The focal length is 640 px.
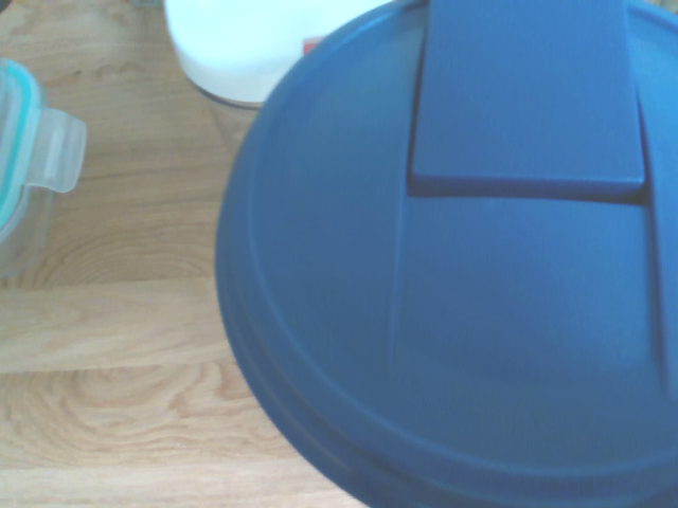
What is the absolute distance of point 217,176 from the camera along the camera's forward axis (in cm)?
40.4

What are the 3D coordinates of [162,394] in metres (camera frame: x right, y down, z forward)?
(-0.094, 0.075, 0.346)

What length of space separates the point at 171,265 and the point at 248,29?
6.75 inches

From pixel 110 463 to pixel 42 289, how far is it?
11.2cm

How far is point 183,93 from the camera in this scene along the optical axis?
0.433 meters

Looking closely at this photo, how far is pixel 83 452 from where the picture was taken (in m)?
0.335

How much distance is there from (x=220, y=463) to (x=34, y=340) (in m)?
0.129

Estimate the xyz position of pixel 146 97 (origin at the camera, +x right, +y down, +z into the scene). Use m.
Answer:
(-0.128, -0.106, 0.432)

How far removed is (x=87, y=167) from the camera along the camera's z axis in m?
0.411

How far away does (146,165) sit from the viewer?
40.9 centimetres

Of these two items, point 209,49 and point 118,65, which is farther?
point 118,65

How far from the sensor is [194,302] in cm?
36.8

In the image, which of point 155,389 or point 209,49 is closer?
point 209,49

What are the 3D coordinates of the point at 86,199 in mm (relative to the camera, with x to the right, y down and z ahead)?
(-156, -35, 401)

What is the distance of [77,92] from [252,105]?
0.237 m

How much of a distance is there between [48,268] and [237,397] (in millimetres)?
141

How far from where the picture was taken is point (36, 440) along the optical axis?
0.339 metres

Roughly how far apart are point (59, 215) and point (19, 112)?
7.5cm

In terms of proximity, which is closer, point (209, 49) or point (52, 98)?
point (209, 49)

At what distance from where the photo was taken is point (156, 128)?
1.383 feet

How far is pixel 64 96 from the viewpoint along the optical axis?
436mm
